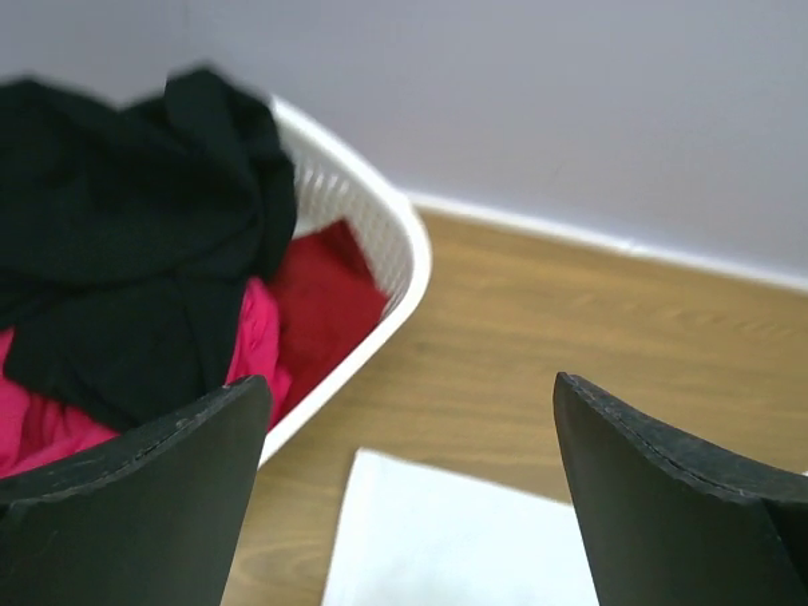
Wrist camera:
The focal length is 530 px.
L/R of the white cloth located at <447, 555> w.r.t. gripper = right
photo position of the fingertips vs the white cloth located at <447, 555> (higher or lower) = higher
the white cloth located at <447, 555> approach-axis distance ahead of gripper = 2.1 cm
